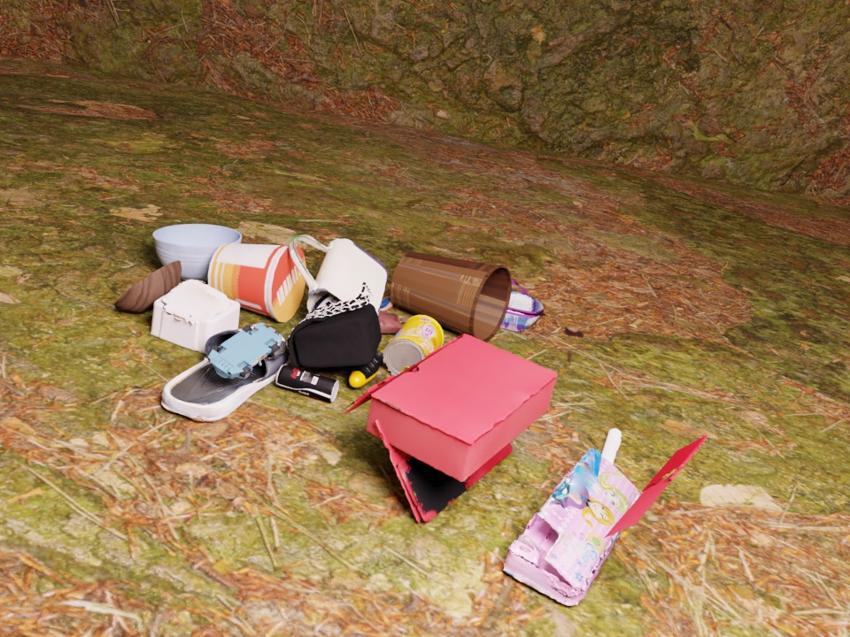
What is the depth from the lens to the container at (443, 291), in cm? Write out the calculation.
Edge pixels: (394, 271), (507, 307)
Physical span across the view ≈ 20.1 cm
Apparent span = √((507 − 394)² + (307 − 271)²) = 119 px
Focal length ≈ 810 px
Depth = focal length × physical span ÷ apparent span = 810 × 20.1 ÷ 119 = 136.8 cm
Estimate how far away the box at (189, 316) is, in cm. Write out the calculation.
Edge pixels: (152, 315), (239, 315)
Physical span across the view ≈ 12.8 cm
Apparent span = 239 − 152 = 87 px
Depth = focal length × physical span ÷ apparent span = 810 × 12.8 ÷ 87 = 119.2 cm
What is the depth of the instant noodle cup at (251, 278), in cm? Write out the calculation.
Edge pixels: (207, 282), (306, 282)
Physical span across the view ≈ 15.8 cm
Apparent span = 306 − 207 = 99 px
Depth = focal length × physical span ÷ apparent span = 810 × 15.8 ÷ 99 = 129.3 cm
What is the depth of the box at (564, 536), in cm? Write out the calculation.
Edge pixels: (611, 464), (536, 590)
Physical span across the view ≈ 16.1 cm
Apparent span = √((611 − 536)² + (590 − 464)²) = 147 px
Depth = focal length × physical span ÷ apparent span = 810 × 16.1 ÷ 147 = 88.7 cm
